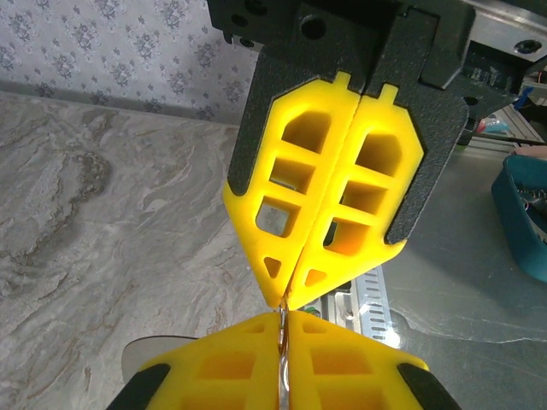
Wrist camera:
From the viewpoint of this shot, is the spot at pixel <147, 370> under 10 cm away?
yes
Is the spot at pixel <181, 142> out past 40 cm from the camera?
yes
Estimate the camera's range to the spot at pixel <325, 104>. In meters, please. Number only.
0.080
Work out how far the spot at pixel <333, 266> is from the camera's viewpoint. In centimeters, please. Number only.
9.1
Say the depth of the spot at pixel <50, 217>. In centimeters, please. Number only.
45.1
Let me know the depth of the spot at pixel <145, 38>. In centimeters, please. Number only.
62.6
